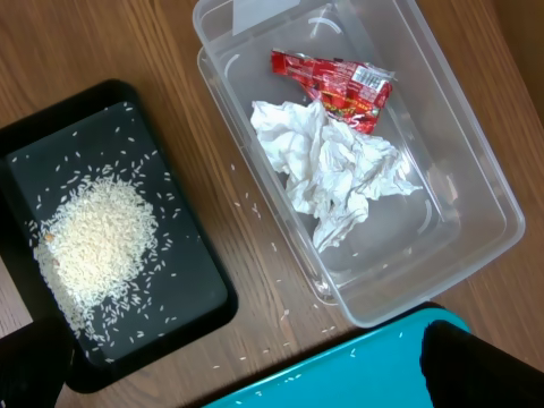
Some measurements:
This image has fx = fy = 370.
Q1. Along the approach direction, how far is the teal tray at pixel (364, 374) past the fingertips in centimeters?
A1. Looks like 21.8 cm.

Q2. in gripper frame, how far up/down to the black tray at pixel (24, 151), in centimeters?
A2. Go 4.7 cm down.

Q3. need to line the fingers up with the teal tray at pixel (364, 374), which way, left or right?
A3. Right, as far as I can tell.

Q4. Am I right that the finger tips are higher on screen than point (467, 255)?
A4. No.

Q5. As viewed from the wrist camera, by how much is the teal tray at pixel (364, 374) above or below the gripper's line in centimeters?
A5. Moving 28.3 cm down aligns it.

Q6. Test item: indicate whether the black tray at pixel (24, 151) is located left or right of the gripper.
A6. Confirmed: left.

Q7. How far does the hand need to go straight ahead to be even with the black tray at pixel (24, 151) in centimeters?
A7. Around 30.4 cm forward.

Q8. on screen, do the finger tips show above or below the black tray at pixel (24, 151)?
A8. In the frame, the finger tips are below the black tray at pixel (24, 151).

